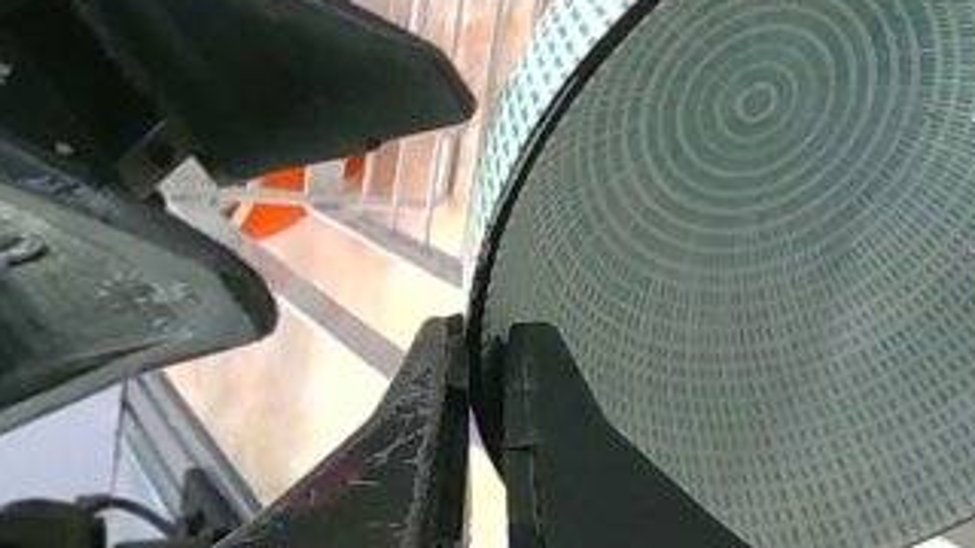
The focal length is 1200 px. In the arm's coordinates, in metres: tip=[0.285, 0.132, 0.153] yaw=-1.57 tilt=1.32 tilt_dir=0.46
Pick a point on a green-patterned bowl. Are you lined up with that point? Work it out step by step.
Green-patterned bowl: at (888, 150)
Where the gripper would land if lowered vertically: (876, 342)
Error right in the image ≈ 0.009 m
Error up in the image ≈ 0.028 m
Image right, in the arm's axes = (cos(yaw), sin(yaw)) = (cos(-1.57), sin(-1.57)) = (0.001, -1.000)
Image up, in the arm's axes = (-sin(yaw), cos(yaw)) = (1.000, 0.001)
Move = error right × image right + error up × image up = 0.009 × (0.001, -1.000) + 0.028 × (1.000, 0.001) = (0.028, -0.009) m
New position = tip + move = (0.285, 0.132) + (0.028, -0.009) = (0.313, 0.123) m
Distance to move = √(0.028² + (-0.009)²) = 0.029 m
Lined up (within 0.02 m)? 0.029 ≥ 0.02, so no
